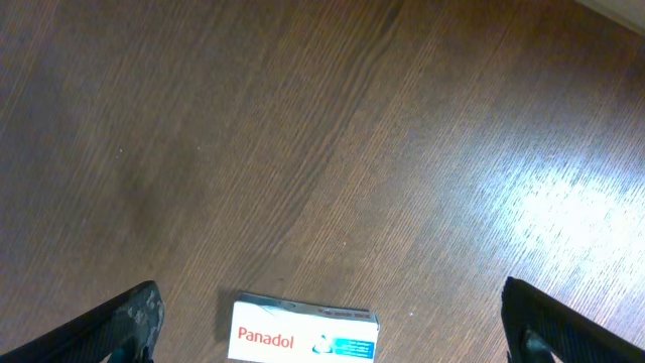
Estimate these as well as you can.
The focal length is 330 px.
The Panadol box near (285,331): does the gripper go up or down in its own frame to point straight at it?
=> To aim directly at the Panadol box near (285,331), the end effector must shift, in its own frame, down.
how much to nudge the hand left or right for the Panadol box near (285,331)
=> 3 cm left to line up with the Panadol box near (285,331).
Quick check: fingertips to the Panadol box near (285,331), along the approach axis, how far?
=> Approximately 12 cm.
